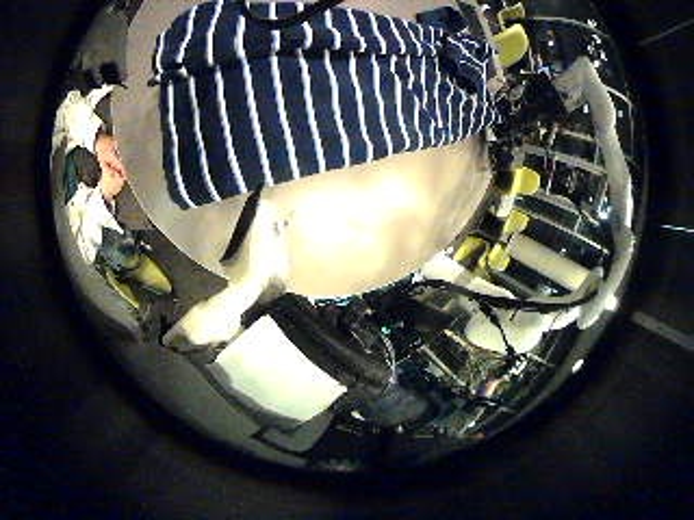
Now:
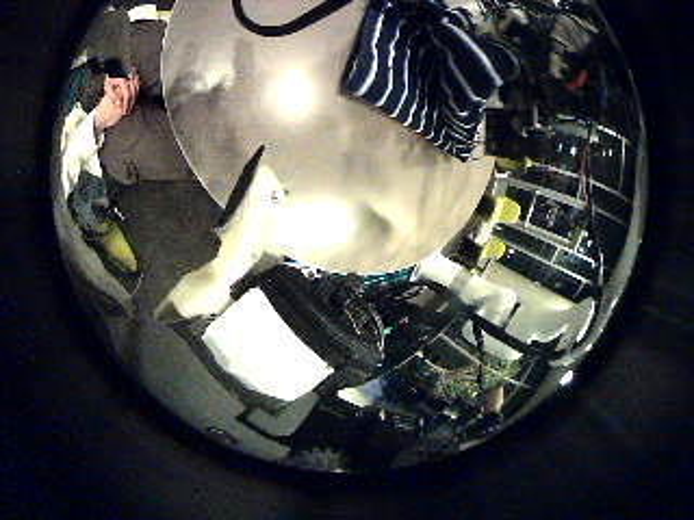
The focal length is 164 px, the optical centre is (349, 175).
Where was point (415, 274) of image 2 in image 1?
[417, 275]
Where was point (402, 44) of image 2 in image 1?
moved
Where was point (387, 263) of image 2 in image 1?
[370, 282]
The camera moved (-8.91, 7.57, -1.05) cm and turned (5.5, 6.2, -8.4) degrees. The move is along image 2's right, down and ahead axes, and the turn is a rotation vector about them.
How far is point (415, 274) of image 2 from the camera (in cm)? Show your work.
Match in image 1: (417, 275)
Lens distortion: too large to triangulate
Estimated depth ~ 45.2 cm
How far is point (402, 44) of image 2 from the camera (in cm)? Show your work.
Match in image 1: it moved, so can't triangulate
Estimated depth ~ 16.7 cm
